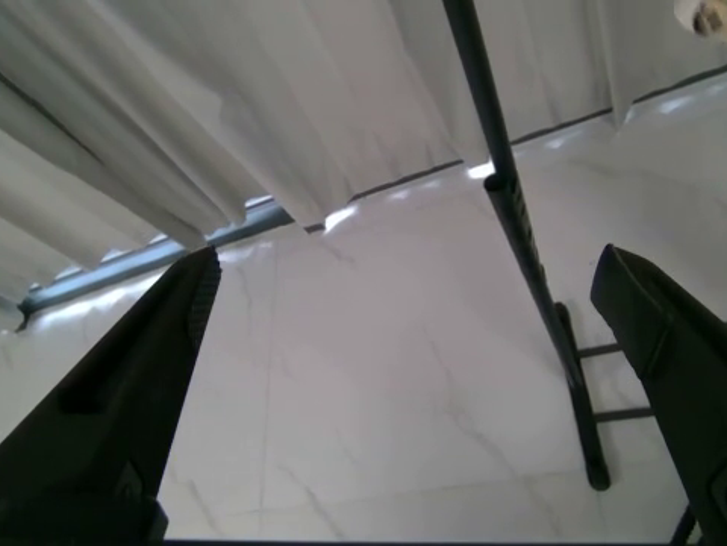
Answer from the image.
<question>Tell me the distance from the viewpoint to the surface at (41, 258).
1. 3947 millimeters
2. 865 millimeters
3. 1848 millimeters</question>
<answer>3. 1848 millimeters</answer>
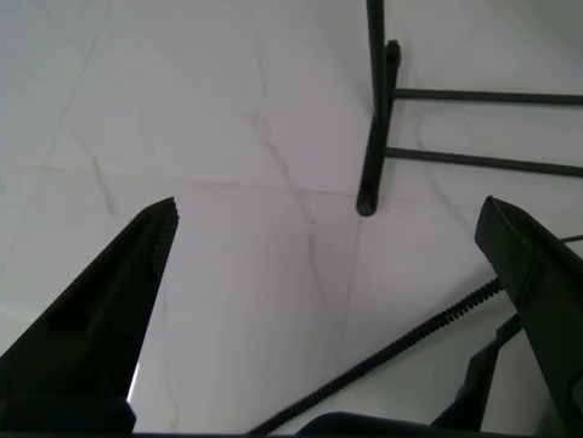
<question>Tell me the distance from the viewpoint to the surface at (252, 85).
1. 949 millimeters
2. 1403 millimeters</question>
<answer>1. 949 millimeters</answer>
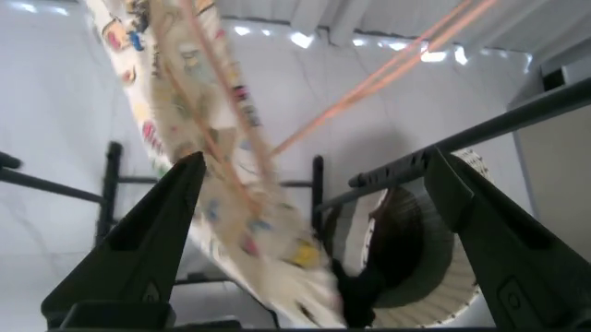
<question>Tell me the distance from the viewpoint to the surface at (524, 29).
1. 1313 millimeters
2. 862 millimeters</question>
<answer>1. 1313 millimeters</answer>
